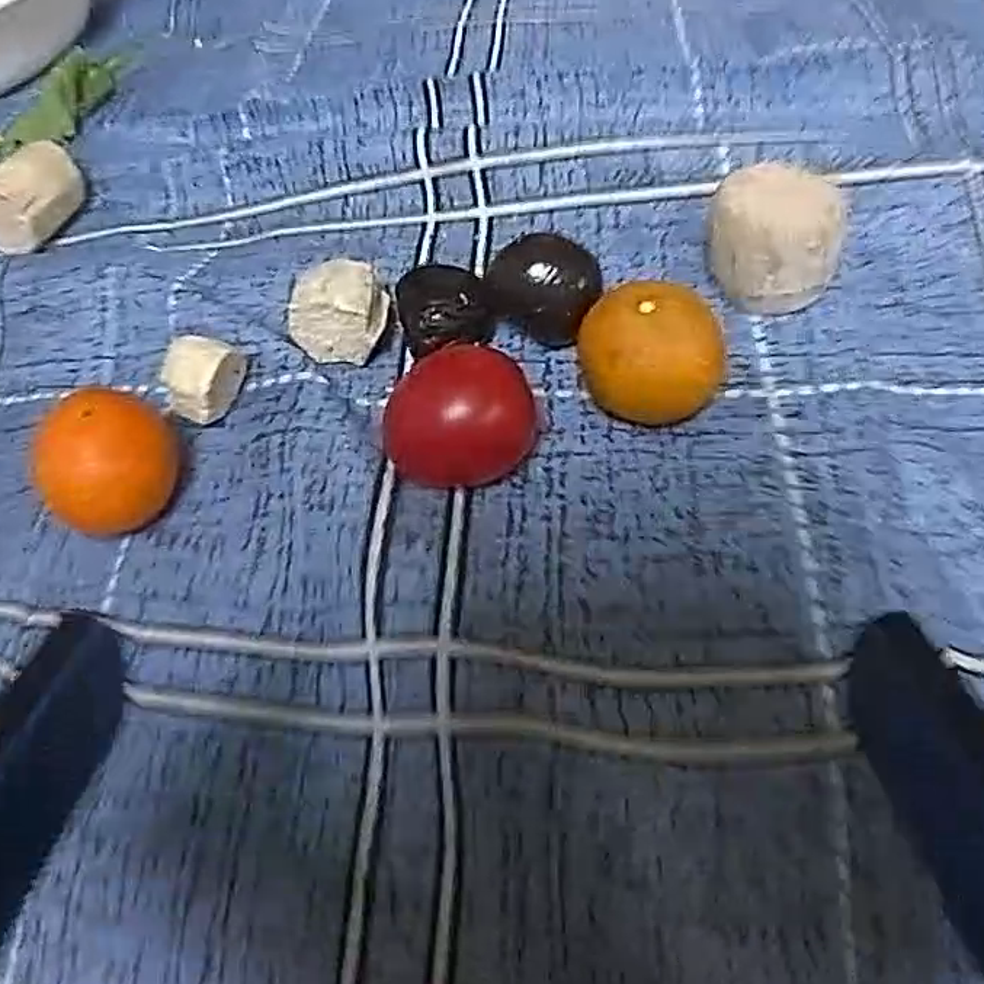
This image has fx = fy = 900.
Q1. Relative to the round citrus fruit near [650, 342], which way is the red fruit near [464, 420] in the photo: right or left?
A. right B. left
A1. B.

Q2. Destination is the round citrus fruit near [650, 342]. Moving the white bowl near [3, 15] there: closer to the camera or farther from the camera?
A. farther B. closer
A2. B.

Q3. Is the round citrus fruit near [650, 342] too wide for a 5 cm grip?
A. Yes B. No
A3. B.

